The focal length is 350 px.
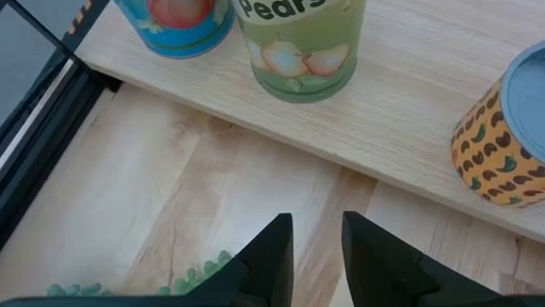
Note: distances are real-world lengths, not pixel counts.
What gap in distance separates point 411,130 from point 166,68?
0.526 ft

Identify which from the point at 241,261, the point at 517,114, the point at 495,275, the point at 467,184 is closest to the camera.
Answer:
the point at 241,261

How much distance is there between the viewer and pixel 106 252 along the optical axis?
242 millimetres

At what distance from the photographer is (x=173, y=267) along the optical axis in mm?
233

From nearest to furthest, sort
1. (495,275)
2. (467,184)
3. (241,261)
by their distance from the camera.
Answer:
(241,261)
(467,184)
(495,275)

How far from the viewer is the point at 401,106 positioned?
0.205 metres

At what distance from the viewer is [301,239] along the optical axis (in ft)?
0.753

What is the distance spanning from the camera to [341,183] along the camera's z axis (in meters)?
0.239

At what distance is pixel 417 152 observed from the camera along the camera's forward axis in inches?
7.66

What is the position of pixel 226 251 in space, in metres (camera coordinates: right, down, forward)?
(-0.031, 0.066, 0.233)

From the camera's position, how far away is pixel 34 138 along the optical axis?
10.15 inches

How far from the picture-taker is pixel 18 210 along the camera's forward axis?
0.830ft

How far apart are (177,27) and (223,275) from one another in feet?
0.586

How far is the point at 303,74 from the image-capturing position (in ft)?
0.610

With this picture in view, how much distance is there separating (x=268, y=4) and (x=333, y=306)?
17.7 cm

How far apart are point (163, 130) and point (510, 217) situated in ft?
0.772

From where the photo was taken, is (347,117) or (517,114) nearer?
(517,114)

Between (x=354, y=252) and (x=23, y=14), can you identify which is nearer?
(x=354, y=252)

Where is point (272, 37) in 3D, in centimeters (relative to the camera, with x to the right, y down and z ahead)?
(0.0, -5.4, 16.3)

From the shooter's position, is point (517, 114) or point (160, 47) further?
point (160, 47)

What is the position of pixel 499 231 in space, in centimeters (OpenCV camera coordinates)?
(14.8, 5.1, 21.6)

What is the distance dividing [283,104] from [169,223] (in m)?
0.116
